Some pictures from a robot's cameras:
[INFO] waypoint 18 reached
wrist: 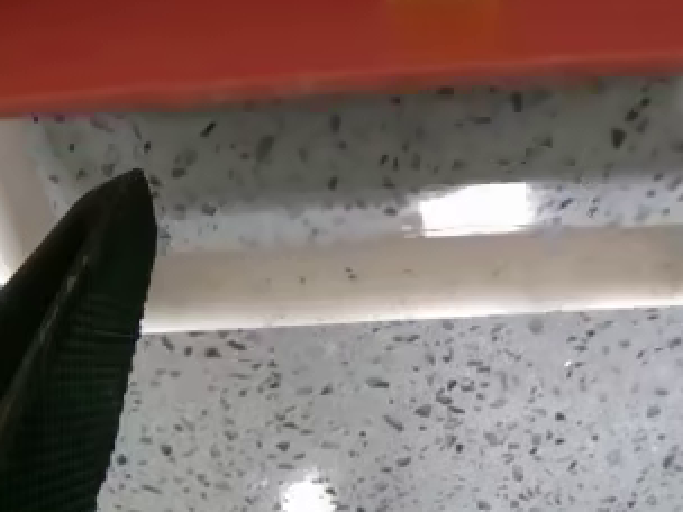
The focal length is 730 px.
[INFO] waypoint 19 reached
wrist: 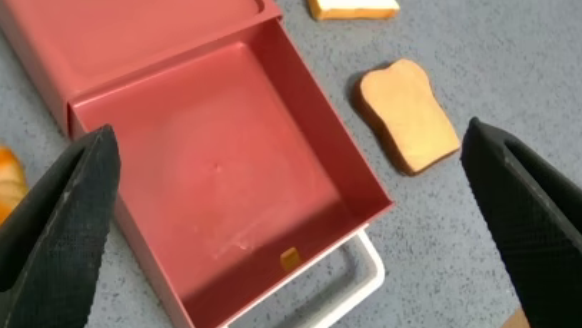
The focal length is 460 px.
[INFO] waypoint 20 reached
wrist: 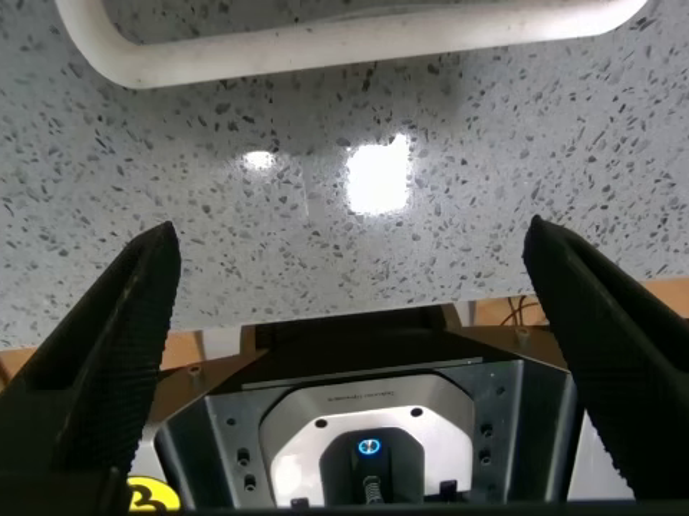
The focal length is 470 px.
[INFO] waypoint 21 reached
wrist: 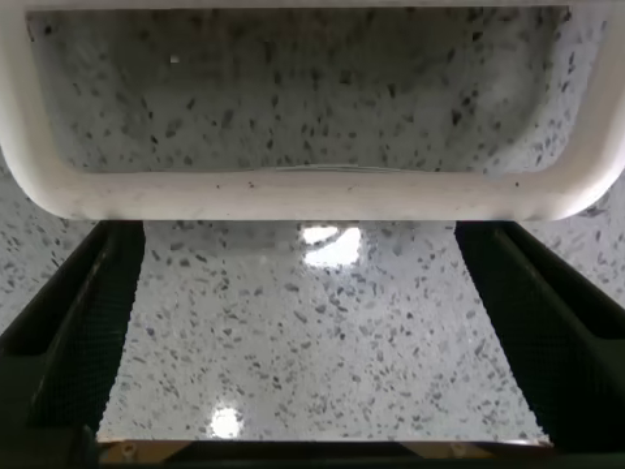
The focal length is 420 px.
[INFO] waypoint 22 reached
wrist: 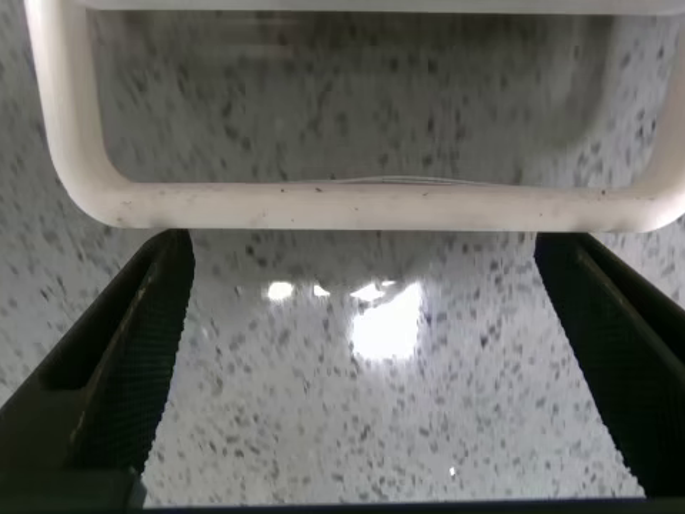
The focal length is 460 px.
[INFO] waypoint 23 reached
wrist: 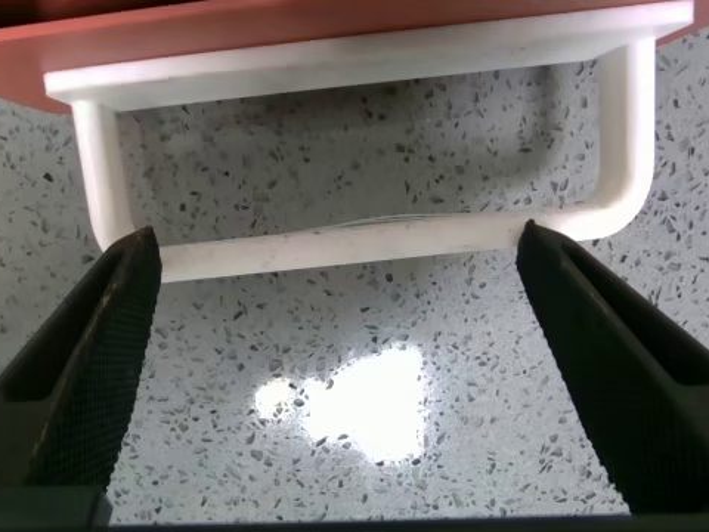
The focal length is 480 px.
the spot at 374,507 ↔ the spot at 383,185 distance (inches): 4.8
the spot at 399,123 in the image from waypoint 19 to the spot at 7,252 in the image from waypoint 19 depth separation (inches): 15.9
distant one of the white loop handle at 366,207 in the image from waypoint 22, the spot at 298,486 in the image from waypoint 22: spot at 298,486 in the image from waypoint 22
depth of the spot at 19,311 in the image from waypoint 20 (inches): 7.3
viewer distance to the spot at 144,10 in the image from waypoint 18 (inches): 4.3
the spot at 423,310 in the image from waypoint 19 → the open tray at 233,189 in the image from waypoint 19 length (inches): 8.3
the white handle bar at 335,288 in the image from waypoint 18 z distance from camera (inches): 5.3
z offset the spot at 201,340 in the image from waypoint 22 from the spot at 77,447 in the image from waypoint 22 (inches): 3.8
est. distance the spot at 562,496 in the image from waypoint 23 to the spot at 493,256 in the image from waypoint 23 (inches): 3.9
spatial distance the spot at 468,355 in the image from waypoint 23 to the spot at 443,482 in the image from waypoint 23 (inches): 2.0
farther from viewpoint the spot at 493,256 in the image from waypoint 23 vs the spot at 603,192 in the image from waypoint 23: spot at 493,256 in the image from waypoint 23
